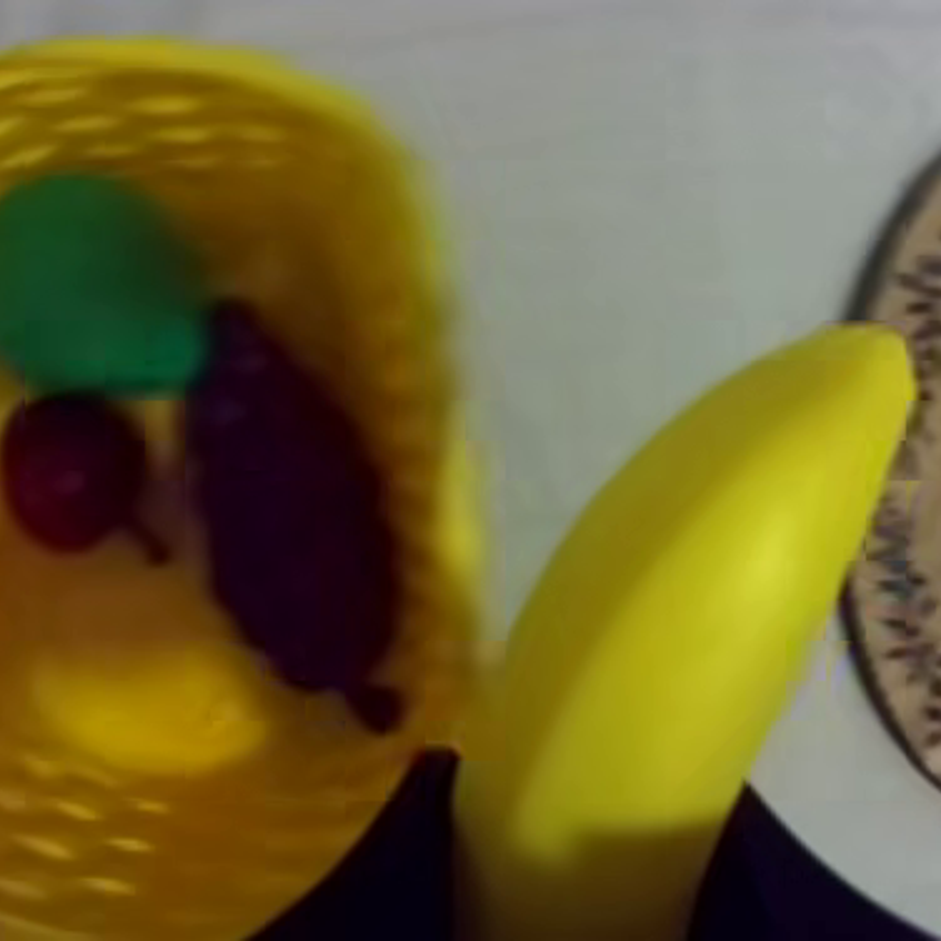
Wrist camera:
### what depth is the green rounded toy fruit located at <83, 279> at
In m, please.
0.241 m

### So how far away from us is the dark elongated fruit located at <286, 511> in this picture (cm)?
25.6 cm

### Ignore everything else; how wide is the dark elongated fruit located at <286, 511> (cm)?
5.2 cm

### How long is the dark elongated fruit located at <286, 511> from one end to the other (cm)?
11.3 cm

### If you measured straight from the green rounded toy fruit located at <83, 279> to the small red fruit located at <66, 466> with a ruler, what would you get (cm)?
5.9 cm

